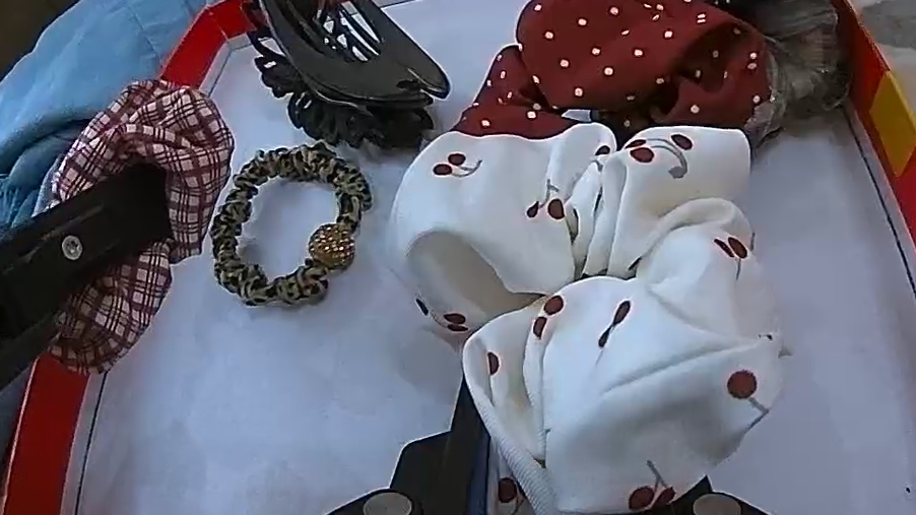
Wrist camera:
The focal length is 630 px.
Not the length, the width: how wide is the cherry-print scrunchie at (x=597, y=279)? Roughly 1.9 inches.
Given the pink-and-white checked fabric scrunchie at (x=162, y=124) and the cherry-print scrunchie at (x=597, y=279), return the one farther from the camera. The pink-and-white checked fabric scrunchie.
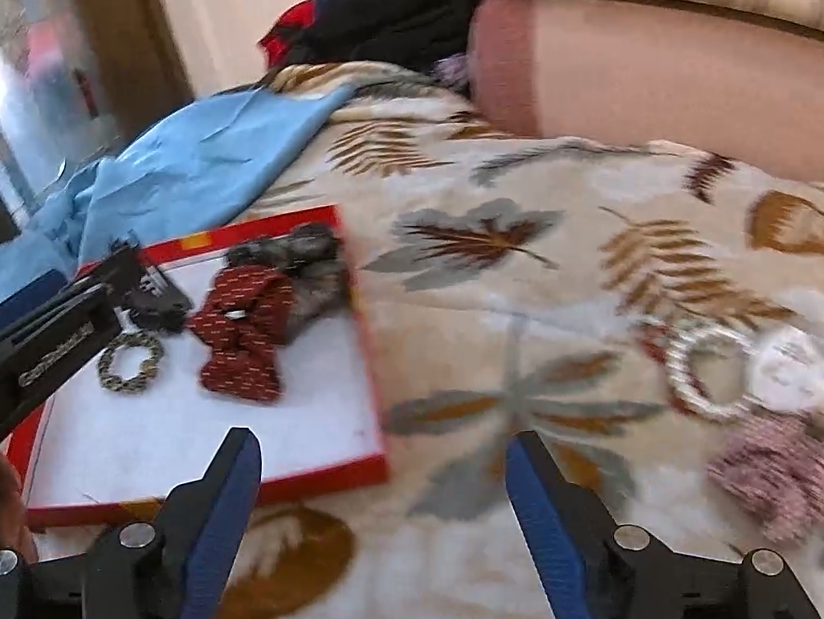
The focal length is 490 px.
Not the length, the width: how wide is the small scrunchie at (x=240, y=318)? Roughly 2.6 inches.
